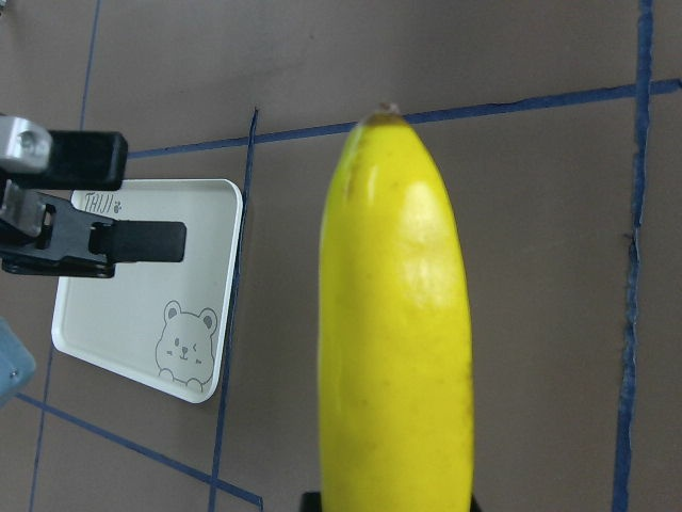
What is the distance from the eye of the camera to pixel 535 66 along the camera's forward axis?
16.09 inches

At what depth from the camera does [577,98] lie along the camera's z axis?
1.272ft

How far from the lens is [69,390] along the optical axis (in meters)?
0.748

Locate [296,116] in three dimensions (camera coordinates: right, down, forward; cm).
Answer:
(-5.1, -15.4, 55.2)

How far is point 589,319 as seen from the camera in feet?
1.198

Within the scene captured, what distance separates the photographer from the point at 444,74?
0.455m

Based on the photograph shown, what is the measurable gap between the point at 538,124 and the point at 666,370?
8.12 inches

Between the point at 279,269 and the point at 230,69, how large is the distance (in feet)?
0.895

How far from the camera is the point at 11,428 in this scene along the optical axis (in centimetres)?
83.9

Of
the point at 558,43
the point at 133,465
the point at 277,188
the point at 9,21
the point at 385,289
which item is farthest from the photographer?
the point at 9,21

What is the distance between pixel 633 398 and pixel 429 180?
1.010ft

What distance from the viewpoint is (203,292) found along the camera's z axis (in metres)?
0.603

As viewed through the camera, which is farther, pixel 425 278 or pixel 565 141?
pixel 565 141

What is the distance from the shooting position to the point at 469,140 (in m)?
0.434

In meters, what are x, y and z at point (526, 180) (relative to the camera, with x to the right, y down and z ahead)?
(0.151, -0.060, 0.402)

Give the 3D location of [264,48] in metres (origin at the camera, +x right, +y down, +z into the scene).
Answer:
(-0.093, -0.247, 0.593)

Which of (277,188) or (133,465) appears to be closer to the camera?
(277,188)

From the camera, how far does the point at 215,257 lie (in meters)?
0.597

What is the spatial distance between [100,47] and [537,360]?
81.8 centimetres

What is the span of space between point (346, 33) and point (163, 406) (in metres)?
0.496

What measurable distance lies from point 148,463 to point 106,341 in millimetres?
184

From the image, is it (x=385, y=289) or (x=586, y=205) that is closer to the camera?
(x=385, y=289)

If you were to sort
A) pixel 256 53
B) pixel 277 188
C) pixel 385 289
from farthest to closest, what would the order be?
1. pixel 256 53
2. pixel 277 188
3. pixel 385 289
